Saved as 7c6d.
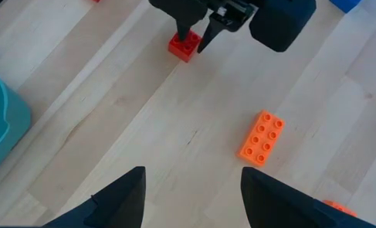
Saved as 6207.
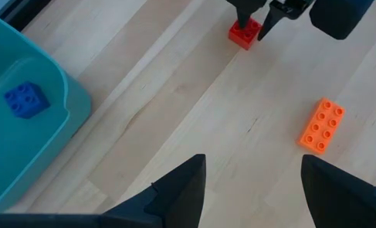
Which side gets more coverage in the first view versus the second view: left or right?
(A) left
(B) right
(B)
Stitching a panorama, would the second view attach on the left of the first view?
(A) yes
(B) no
(A)
